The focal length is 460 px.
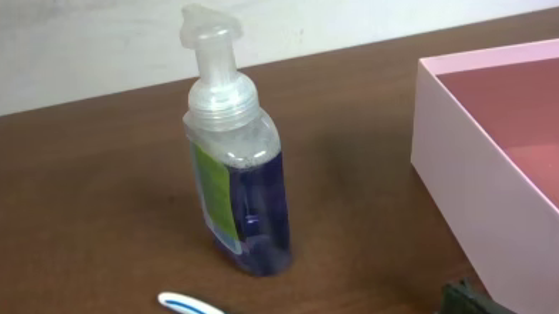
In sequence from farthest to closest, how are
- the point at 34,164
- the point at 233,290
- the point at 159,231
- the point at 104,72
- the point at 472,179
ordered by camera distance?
the point at 104,72
the point at 34,164
the point at 159,231
the point at 233,290
the point at 472,179

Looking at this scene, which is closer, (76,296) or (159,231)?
(76,296)

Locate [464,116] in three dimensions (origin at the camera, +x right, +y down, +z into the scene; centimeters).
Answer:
(10.7, -2.4, 29.0)

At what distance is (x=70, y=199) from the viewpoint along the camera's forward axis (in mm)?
416

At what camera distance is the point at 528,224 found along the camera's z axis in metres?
0.237

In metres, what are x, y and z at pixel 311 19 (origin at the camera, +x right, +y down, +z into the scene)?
(0.040, -0.179, 0.609)

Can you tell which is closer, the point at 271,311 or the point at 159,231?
the point at 271,311

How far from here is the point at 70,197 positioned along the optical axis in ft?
1.373

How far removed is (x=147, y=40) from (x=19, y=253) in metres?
0.320

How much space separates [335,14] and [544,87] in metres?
0.301

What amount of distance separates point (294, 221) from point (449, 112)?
0.136 metres

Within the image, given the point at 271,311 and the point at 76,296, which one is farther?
the point at 76,296

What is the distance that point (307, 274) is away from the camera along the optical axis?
320mm

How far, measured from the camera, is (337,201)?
38.0 centimetres

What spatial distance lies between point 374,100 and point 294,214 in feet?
0.646

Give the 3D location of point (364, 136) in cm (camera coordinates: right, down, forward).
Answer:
(7.9, -2.0, 45.6)

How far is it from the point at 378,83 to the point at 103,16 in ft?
1.120

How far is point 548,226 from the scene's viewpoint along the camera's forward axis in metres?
0.220

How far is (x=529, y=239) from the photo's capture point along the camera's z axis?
237 millimetres

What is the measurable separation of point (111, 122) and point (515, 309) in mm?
443

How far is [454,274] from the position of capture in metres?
0.312

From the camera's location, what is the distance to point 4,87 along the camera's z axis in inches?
22.41

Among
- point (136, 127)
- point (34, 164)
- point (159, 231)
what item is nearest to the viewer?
point (159, 231)
